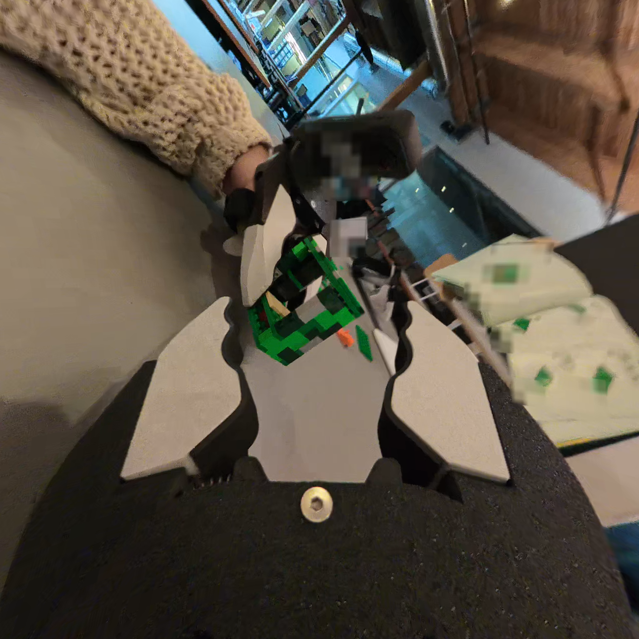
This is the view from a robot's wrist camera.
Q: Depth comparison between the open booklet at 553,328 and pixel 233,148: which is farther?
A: open booklet at 553,328
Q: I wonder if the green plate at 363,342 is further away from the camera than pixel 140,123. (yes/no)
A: yes
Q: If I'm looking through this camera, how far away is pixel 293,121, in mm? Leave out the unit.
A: 4344
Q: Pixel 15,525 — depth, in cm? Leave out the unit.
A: 8.0
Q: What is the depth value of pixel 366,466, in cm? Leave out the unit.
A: 25.7
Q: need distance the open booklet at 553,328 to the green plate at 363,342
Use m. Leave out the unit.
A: 0.283
